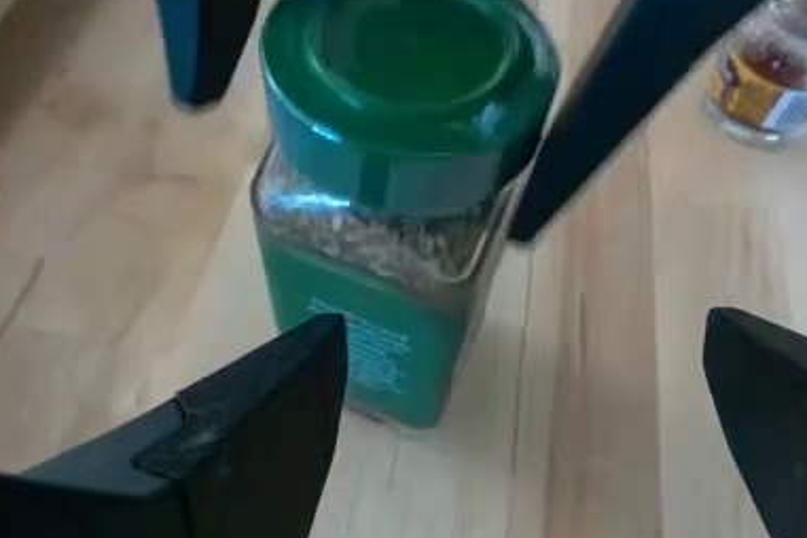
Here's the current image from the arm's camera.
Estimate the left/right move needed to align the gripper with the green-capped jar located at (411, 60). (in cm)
Left by 1.6 centimetres.

